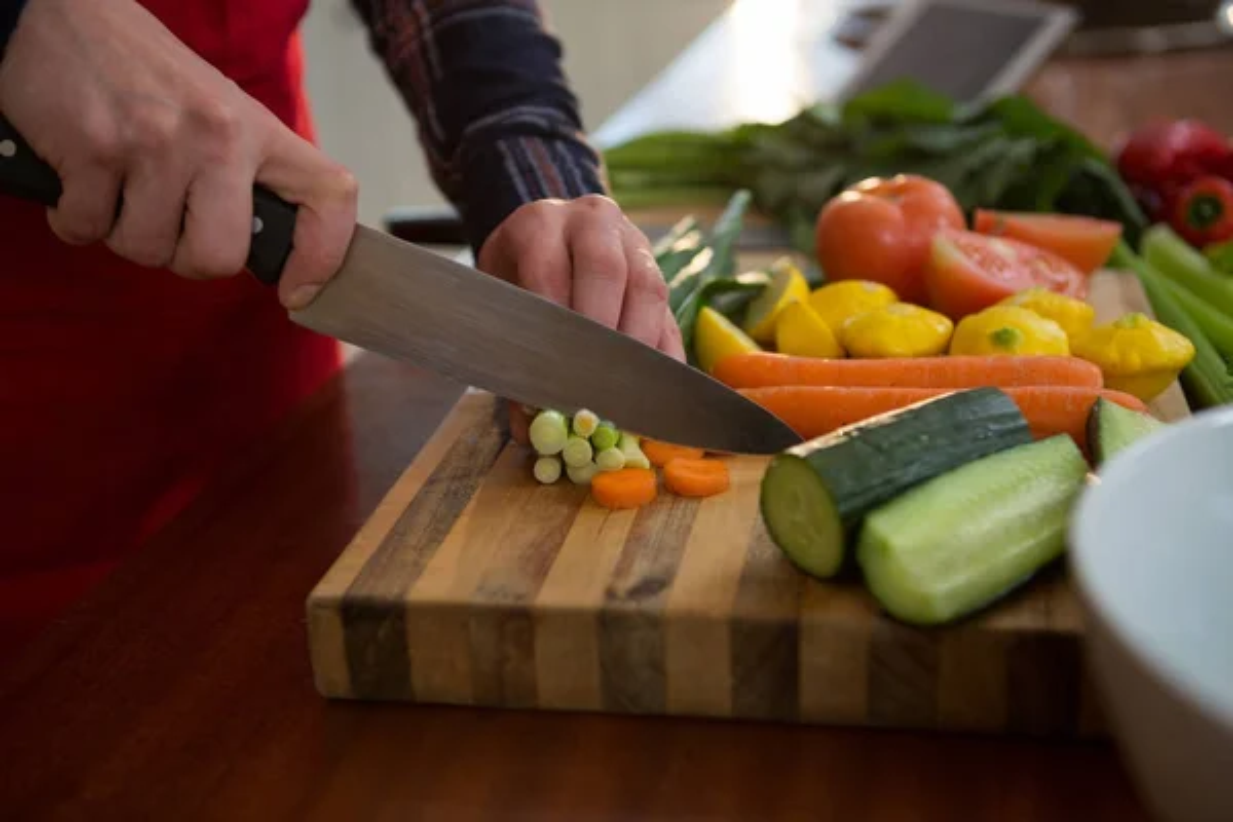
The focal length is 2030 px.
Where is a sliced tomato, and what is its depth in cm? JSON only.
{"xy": [991, 272], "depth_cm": 91.2}
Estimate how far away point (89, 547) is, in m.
0.937
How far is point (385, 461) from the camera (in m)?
0.867
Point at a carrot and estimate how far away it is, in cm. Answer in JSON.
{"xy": [872, 403], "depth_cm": 79.9}
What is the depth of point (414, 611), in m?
0.698
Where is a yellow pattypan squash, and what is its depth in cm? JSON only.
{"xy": [1137, 354], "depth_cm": 82.0}
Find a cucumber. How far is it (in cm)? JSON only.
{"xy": [876, 469], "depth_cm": 67.9}
